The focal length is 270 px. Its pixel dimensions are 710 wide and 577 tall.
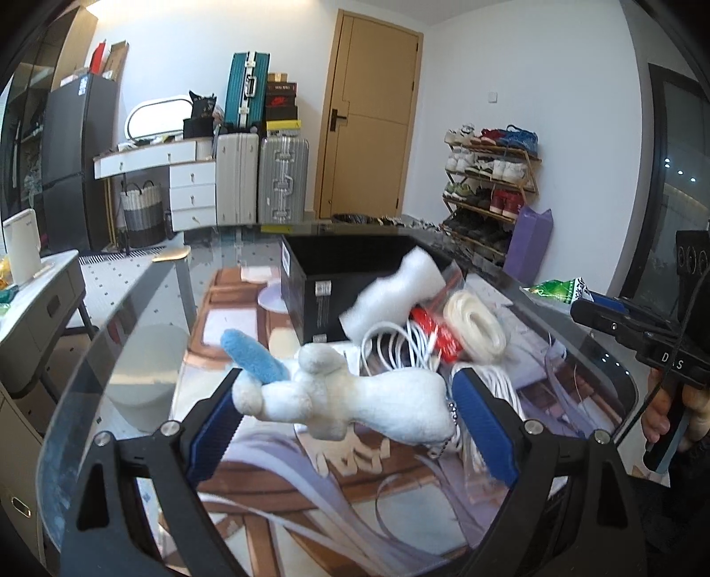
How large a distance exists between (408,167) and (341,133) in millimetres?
817

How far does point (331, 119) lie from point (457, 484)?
2585mm

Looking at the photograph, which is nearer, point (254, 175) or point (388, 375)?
point (388, 375)

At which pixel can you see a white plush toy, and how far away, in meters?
(355, 400), 0.100 meters

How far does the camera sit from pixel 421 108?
7.211 feet

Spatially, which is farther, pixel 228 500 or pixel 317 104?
pixel 317 104

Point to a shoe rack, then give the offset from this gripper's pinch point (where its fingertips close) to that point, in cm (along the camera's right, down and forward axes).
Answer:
[487,186], offset (92.5, -78.4, 148.1)

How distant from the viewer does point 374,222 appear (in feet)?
4.648

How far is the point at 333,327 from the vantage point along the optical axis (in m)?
0.239

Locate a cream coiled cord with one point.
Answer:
(475,324)

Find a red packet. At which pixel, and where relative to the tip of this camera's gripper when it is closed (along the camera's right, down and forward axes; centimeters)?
[447,345], offset (8.0, 0.8, 9.1)

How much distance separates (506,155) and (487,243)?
1.909 ft

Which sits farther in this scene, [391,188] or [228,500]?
[391,188]

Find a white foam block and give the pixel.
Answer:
(399, 288)

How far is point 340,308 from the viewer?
0.232m

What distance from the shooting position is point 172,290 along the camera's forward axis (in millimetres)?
310

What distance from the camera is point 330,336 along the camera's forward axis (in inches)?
9.54

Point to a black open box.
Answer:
(350, 274)

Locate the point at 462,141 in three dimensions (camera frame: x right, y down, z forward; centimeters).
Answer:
(74.5, -105.4, 155.4)

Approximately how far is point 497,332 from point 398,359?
0.108 meters

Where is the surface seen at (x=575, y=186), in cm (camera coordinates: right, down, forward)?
(129.6, -63.8, 110.3)

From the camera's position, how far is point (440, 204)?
2273 mm

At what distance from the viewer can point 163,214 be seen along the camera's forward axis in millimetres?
1642
